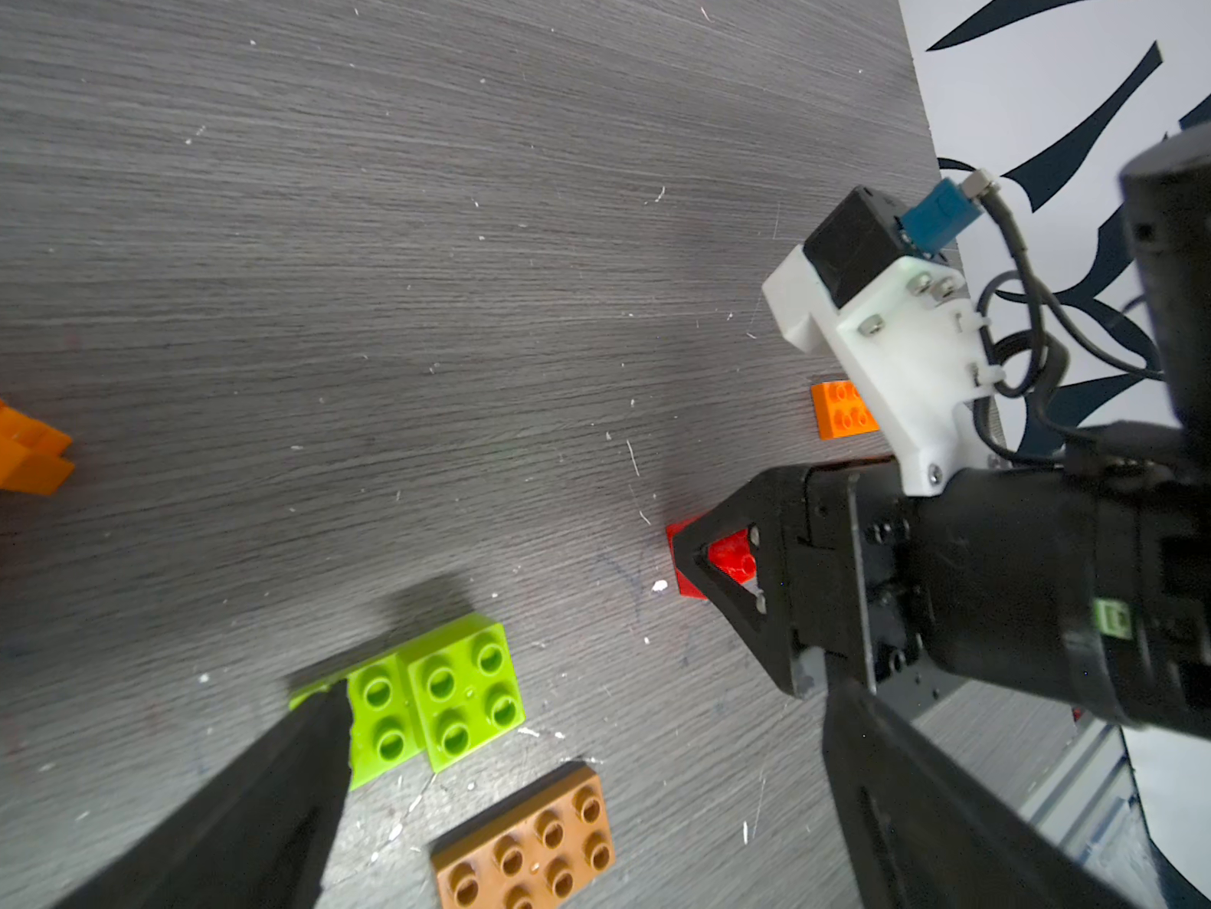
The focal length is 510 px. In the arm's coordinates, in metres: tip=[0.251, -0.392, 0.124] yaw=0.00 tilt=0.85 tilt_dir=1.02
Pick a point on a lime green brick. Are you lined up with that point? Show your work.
Lime green brick: pixel (459, 697)
Where the gripper would land if lowered straight down: (450, 660)
Gap right in the image ≈ 0.004 m
Gap up in the image ≈ -0.011 m
Image right, in the arm's axes = (cos(yaw), sin(yaw)) = (cos(0.00), sin(0.00)) = (1.000, 0.000)
Image up, in the arm's axes = (-sin(yaw), cos(yaw)) = (0.000, 1.000)
Move = gap right × image right + gap up × image up = 0.004 × (1.000, 0.000) + (-0.011) × (0.000, 1.000) = (0.004, -0.011) m
Goal = tip + move = (0.251, -0.392) + (0.004, -0.011) = (0.255, -0.403) m
Distance to move = √(0.004² + (-0.011)²) = 0.012 m
Lined up (within 0.02 m)? 0.012 < 0.02, so yes
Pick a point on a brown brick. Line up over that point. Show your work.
Brown brick: pixel (531, 842)
Where the gripper would land if lowered straight down: (450, 660)
Gap right in the image ≈ 0.039 m
Gap up in the image ≈ -0.064 m
Image right, in the arm's axes = (cos(yaw), sin(yaw)) = (cos(0.00), sin(0.00)) = (1.000, 0.000)
Image up, in the arm's axes = (-sin(yaw), cos(yaw)) = (0.000, 1.000)
Move = gap right × image right + gap up × image up = 0.039 × (1.000, 0.000) + (-0.064) × (0.000, 1.000) = (0.039, -0.064) m
Goal = tip + move = (0.251, -0.392) + (0.039, -0.064) = (0.290, -0.456) m
Distance to move = √(0.039² + (-0.064)²) = 0.075 m
Already lined up (within 0.02 m)? 0.075 ≥ 0.02, so no
